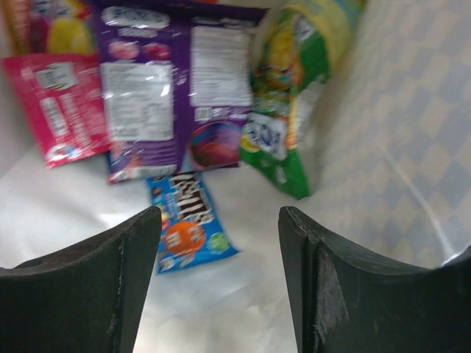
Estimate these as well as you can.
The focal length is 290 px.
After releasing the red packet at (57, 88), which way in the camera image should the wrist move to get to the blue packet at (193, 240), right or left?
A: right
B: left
A: right

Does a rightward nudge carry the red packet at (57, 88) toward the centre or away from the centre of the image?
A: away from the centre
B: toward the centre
B: toward the centre

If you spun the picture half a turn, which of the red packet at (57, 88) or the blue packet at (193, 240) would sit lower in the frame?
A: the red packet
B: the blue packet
A: the red packet

